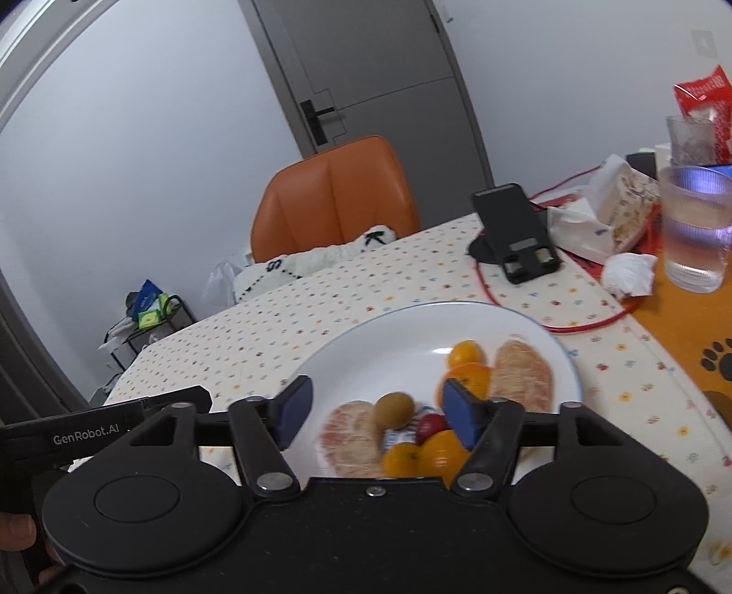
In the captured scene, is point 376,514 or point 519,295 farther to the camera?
point 519,295

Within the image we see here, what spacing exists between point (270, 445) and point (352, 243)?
2.260ft

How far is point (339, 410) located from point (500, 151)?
1550mm

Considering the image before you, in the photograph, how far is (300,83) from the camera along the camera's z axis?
1.349m

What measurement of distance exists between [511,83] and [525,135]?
0.219 meters

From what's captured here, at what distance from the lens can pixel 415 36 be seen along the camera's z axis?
128.1 cm

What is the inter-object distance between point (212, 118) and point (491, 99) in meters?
1.324

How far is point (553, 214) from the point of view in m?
0.324

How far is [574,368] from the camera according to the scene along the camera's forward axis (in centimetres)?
16.7

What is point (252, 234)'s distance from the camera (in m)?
0.859

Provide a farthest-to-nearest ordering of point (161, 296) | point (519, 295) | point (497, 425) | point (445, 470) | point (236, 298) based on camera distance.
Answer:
point (161, 296), point (236, 298), point (519, 295), point (445, 470), point (497, 425)

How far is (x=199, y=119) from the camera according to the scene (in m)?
1.369

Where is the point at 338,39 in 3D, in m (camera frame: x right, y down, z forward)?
(-0.180, -1.245, 1.260)

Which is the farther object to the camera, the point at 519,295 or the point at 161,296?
the point at 161,296

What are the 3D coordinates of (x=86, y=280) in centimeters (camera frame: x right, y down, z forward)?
(-192.2, -14.4, 164.9)

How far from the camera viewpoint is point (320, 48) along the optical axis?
1.271m

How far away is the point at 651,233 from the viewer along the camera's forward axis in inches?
11.25

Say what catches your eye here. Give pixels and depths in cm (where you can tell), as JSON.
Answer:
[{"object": "orange chair", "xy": [334, 197], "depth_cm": 81.3}, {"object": "plastic cup", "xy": [698, 229]}, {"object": "red cable", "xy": [590, 326]}, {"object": "crumpled tissue", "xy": [629, 274], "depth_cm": 21.9}, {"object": "brownish-green kiwi", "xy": [394, 410], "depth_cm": 21.7}, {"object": "small red fruit", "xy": [431, 425], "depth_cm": 19.0}]
